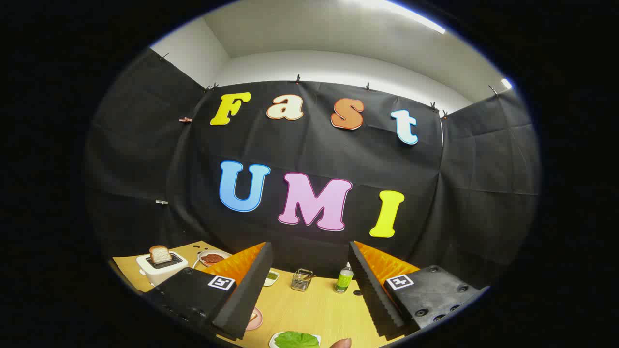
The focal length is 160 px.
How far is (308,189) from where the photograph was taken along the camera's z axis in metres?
0.783

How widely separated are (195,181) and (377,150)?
3.736 ft

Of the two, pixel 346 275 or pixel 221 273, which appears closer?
pixel 221 273

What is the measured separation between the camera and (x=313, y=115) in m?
0.836

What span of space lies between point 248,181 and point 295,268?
24.16 inches

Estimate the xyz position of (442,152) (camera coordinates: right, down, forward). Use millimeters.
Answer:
(812, -198, 741)

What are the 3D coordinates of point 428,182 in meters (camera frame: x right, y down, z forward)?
(0.665, 0.017, 0.746)

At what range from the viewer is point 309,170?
0.797m

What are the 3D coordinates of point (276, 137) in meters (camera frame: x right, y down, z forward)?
(-0.204, -0.268, 0.829)

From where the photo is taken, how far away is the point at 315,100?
0.855 metres

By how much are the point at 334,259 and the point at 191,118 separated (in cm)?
149.2

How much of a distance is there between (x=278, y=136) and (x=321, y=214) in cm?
53.0

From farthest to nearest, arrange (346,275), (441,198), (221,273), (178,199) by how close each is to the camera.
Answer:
(178,199) > (441,198) > (346,275) > (221,273)

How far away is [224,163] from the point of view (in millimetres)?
823

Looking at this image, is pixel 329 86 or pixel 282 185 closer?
pixel 282 185

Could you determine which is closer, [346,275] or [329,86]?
[346,275]

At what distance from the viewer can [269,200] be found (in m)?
0.788

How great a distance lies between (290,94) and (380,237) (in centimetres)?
110.3

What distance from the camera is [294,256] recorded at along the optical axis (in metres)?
0.750

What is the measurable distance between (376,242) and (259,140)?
90.9 centimetres

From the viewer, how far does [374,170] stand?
778mm

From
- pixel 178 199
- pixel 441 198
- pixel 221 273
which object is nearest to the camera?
pixel 221 273

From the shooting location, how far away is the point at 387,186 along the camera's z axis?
765mm
